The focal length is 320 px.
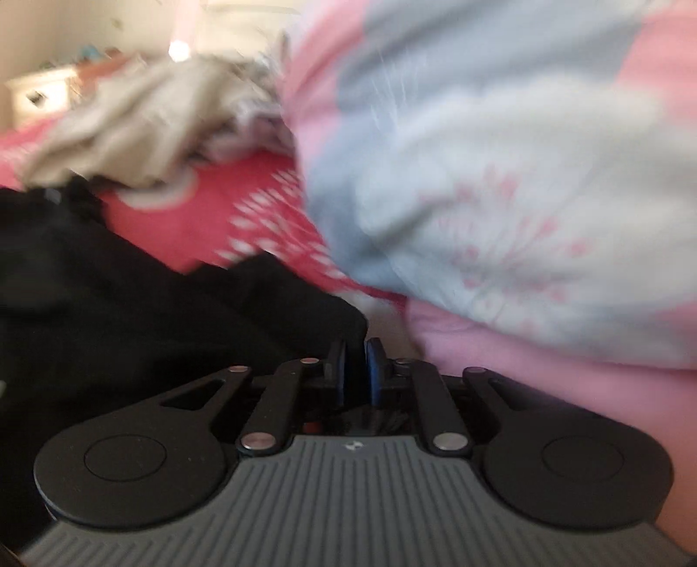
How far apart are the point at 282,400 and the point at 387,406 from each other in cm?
3.4

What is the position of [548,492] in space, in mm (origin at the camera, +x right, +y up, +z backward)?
(34, -36, -42)

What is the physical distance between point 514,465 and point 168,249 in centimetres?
31.1

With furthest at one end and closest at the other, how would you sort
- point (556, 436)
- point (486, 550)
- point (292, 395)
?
point (292, 395) → point (556, 436) → point (486, 550)

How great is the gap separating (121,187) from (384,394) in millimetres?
352

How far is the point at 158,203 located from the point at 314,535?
0.34 m

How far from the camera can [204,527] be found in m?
0.04

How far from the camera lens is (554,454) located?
0.05 m

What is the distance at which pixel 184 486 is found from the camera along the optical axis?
0.143 feet

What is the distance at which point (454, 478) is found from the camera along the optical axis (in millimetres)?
48

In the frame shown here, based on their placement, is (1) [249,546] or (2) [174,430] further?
(2) [174,430]

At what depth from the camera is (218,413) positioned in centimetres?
6.5

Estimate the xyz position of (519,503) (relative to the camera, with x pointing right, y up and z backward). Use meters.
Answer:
(0.028, -0.037, -0.041)

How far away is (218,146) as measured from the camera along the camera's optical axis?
13.03 inches

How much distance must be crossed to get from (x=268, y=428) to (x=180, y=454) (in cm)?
2.0

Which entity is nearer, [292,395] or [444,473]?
[444,473]

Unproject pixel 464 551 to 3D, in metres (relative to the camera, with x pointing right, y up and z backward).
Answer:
(0.016, -0.038, -0.034)

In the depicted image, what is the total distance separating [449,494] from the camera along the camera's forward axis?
0.04 meters

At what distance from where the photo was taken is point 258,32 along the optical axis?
27.86 inches

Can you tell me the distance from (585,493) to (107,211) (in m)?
0.38

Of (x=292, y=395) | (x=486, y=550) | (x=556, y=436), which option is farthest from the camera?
(x=292, y=395)

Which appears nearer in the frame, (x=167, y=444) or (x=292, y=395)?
(x=167, y=444)

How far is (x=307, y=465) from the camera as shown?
0.172 feet
